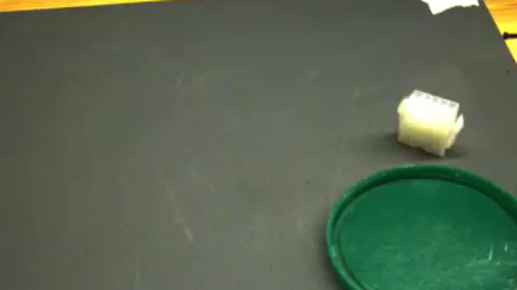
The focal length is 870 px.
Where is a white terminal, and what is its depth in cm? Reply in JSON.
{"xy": [428, 122], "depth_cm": 36.9}
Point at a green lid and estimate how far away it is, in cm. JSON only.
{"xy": [435, 246], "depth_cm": 33.4}
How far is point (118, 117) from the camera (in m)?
0.41
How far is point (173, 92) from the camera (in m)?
0.42
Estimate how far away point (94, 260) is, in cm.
35.1
